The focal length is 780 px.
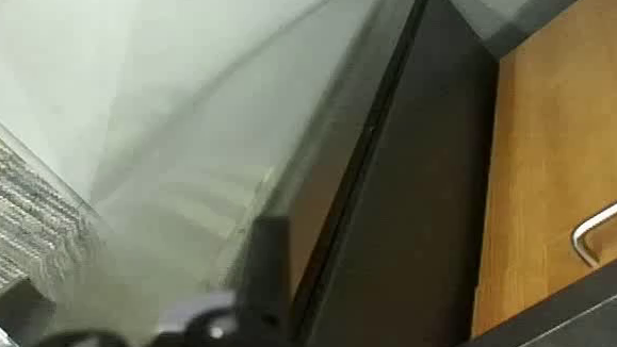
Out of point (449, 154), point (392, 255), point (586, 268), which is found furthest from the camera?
point (449, 154)

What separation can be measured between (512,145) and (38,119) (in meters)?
1.096

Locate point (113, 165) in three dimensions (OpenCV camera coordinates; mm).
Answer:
(-404, -17, 1664)

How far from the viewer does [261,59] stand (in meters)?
1.400

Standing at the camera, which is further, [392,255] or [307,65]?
[307,65]

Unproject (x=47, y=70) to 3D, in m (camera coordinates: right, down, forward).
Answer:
(-0.517, -0.205, 1.600)

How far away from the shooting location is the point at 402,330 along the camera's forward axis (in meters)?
0.610

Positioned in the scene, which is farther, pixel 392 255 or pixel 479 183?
pixel 479 183

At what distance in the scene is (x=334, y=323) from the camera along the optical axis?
1.820ft

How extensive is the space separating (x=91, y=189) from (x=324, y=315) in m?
1.258

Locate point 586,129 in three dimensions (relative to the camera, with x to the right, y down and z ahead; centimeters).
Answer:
(28.7, -4.6, 78.8)

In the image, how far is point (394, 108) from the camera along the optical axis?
2.807 ft

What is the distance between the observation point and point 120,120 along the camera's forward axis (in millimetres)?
1606

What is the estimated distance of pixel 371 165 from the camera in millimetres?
733

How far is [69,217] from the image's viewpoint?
176.1 centimetres

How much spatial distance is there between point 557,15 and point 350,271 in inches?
28.89

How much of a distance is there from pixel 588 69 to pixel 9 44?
115.6 cm

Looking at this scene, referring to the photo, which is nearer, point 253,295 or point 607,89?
point 253,295

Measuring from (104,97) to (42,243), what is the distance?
0.430m

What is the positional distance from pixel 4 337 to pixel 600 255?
56.9 centimetres

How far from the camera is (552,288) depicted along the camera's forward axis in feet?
2.001

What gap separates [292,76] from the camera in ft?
3.314

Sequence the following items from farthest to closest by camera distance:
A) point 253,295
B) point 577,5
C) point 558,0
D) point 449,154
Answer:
point 558,0
point 577,5
point 449,154
point 253,295
